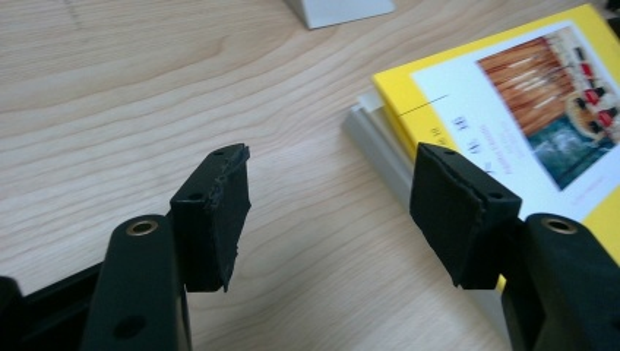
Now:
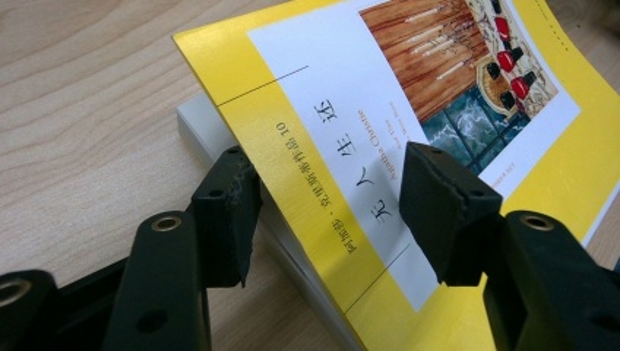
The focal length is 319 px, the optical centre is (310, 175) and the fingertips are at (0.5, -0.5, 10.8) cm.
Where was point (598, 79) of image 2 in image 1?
out of view
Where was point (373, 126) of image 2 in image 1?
[492, 136]
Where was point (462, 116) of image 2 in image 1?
[557, 135]
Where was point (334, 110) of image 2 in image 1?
[466, 123]
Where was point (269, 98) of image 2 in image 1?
[426, 113]
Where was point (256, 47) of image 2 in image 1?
[418, 82]
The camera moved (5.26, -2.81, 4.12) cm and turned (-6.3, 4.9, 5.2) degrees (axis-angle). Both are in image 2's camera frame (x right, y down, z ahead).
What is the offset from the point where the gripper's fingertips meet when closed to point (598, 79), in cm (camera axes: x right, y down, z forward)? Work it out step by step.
In image 1: out of view, so can't triangulate
Depth by eye ≈ 19.8 cm
Right of the camera ≈ 18.1 cm
Down from the camera ≈ -6.0 cm
Offset = (right, down, depth) - fingertips = (18.1, -6.0, 19.8) - (0.5, -0.5, 10.8) = (17.6, -5.5, 9.0) cm
If I closed now, would that point be between the fingertips? no
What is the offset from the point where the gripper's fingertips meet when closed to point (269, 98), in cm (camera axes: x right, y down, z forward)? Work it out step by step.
In image 1: (426, 113)
Lens distortion: small
With the camera's turn undone = (426, 113) rotated by (6.3, -4.9, -5.2) degrees = (391, 69)
Shift in x = 391 - 269 = 122 px
Pixels from centre = 391 - 310 = 81 px
Depth = (focal length · move right - pixels from centre · move ahead) / shift = (319 · 5.26 - 81 · 4.12) / 122 = (1677.94 - 333.72) / 122 = 1344.22 / 122 = 11.0 cm
Right of the camera = (x - centre x) · depth / focal length = (269 - 310) · 11.0 / 319 = -1.4 cm
Down from the camera = (y - centre y) · depth / focal length = (98 - 175) · 11.0 / 319 = -2.7 cm
Offset = (right, down, depth) - fingertips = (-1.4, -2.7, 11.0) - (0.5, -0.5, 10.8) = (-1.9, -2.2, 0.2) cm
If I closed now, would that point be between the fingertips? no
